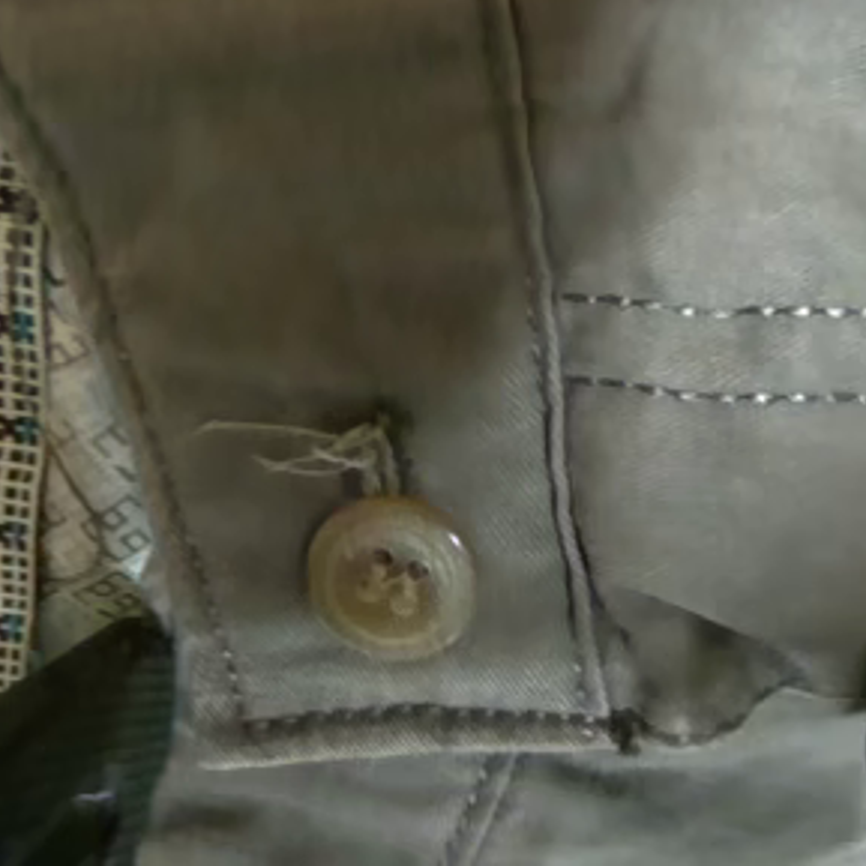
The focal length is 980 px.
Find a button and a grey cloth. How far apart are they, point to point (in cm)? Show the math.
Button: at (394, 582), depth ≈ 9.1 cm
Grey cloth: at (828, 151), depth ≈ 8.8 cm
Difference in the image plane ≈ 5.6 cm
Depth difference = 9.1 − 8.8 = 0.3 cm
Total distance = √(difference in the image plane² + depth difference²) = √(5.6² + 0.3²) = 5.6 cm
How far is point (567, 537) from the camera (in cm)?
9.2
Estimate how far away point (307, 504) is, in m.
0.090
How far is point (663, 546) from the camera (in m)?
0.093
